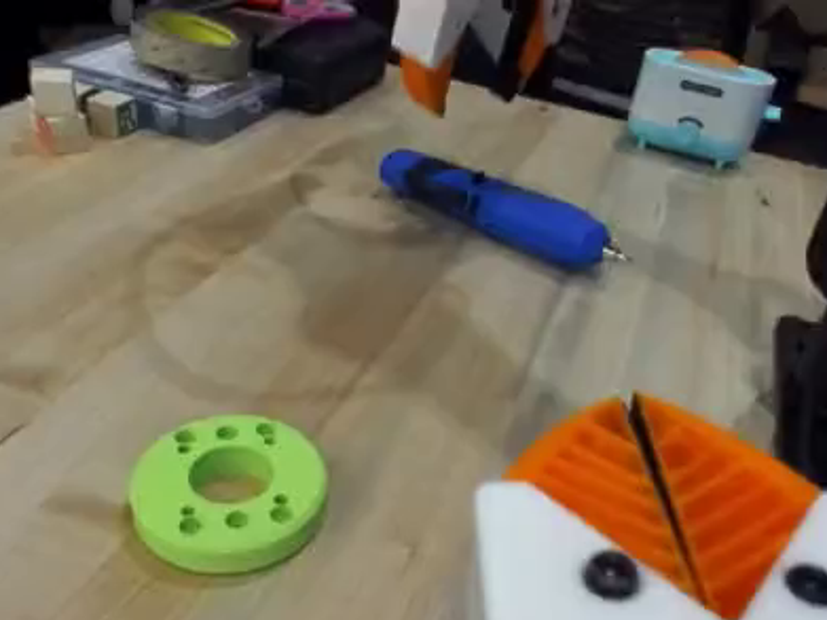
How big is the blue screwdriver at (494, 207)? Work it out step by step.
True size ≈ 21.7 cm
Edges: (381, 162), (625, 259)
Apparent size = √((625 - 381)² + (259 - 162)²) = 263 px
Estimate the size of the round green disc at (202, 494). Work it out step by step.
True size ≈ 8.5 cm
Edges: (130, 494), (324, 494)
Apparent size = 324 - 130 = 194 px
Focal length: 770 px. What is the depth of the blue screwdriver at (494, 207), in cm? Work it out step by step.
Depth = focal length · true size / apparent size = 770 · 21.7 / 263 = 63.5 cm
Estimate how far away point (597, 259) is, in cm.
58.3
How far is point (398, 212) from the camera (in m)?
0.639
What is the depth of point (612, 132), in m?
0.867
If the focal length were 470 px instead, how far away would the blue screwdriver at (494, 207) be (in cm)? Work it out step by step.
Depth = focal length · true size / apparent size = 470 · 21.7 / 263 = 38.8 cm
